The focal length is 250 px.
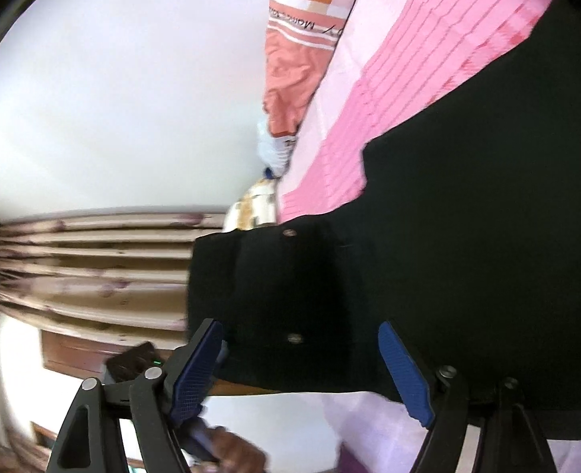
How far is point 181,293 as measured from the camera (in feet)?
3.735

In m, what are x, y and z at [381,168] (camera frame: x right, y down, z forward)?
(0.078, -0.060, 0.200)

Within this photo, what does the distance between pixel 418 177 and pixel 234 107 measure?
676mm

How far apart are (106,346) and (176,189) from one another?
94.1cm

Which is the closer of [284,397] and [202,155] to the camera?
[202,155]

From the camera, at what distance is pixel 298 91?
47.0 centimetres

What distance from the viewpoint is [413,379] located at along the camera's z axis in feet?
0.231

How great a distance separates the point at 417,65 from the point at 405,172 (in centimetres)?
11.4

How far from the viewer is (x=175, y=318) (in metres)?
1.041

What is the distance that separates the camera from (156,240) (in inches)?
43.99

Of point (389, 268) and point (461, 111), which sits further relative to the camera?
point (389, 268)

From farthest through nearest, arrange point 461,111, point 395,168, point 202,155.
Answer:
point 202,155 → point 395,168 → point 461,111

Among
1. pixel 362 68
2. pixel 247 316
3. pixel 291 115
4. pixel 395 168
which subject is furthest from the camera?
pixel 291 115

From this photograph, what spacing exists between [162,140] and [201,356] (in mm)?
889

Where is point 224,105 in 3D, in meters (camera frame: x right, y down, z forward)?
(-0.202, -0.401, 0.658)

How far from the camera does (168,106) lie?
2.034ft

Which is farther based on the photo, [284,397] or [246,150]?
[284,397]

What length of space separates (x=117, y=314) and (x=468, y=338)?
4.440ft

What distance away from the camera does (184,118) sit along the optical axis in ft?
2.239

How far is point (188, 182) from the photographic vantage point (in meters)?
1.020

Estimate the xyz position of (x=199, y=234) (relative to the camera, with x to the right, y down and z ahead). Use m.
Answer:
(-0.459, -0.013, 1.179)

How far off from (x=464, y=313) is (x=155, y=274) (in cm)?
122.1

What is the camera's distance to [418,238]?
0.162m
